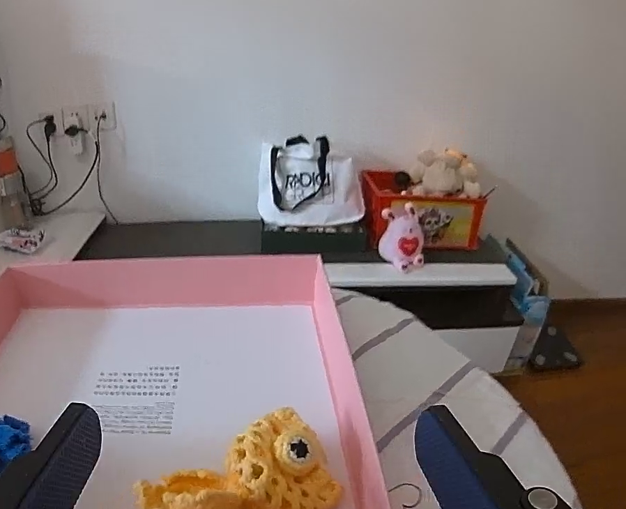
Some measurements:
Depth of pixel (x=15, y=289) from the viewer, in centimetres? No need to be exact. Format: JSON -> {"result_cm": 33}
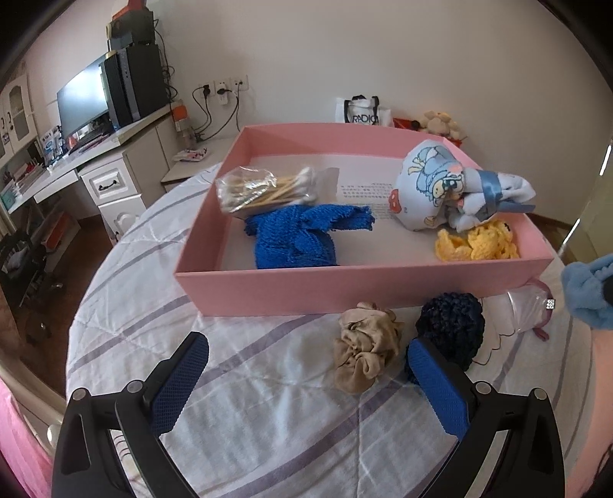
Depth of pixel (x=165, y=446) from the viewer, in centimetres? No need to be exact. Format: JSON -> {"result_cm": 12}
